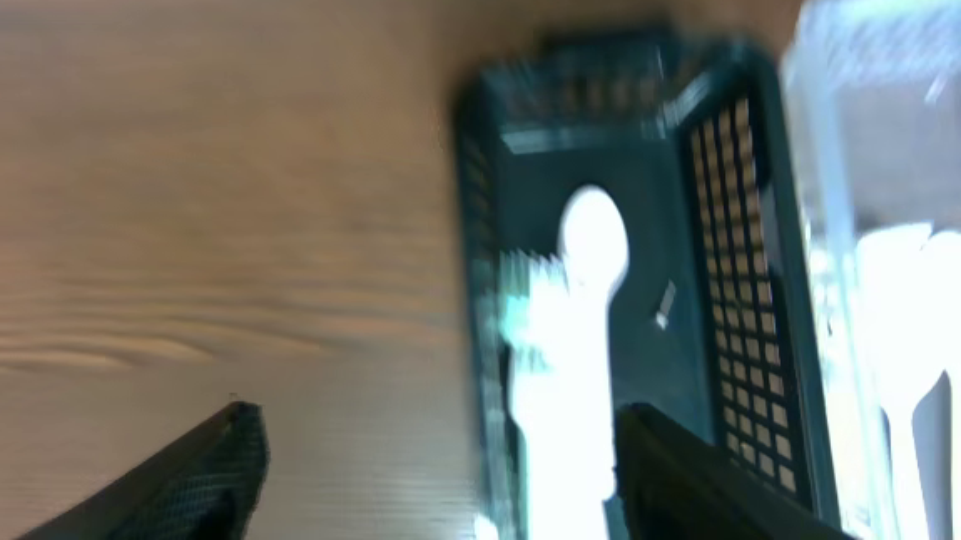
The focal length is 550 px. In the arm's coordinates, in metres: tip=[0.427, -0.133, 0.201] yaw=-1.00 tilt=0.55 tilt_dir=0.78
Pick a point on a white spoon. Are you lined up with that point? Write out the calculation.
White spoon: pixel (906, 361)
Going straight down, the gripper lands at: (477, 332)
Error right in the picture ≈ 0.210 m
Error up in the picture ≈ -0.009 m
Picture right, in the arm's axes = (cos(yaw), sin(yaw)) = (cos(-1.00), sin(-1.00)) = (0.540, -0.841)
Picture up, in the arm's axes = (-sin(yaw), cos(yaw)) = (0.841, 0.540)
Move = error right × picture right + error up × picture up = 0.210 × (0.540, -0.841) + (-0.009) × (0.841, 0.540) = (0.106, -0.181) m
Target = tip + move = (0.427, -0.133) + (0.106, -0.181) = (0.533, -0.314) m
Length of the move = √(0.106² + (-0.181)²) = 0.210 m
Lined up (within 0.02 m)? 0.210 ≥ 0.02, so no
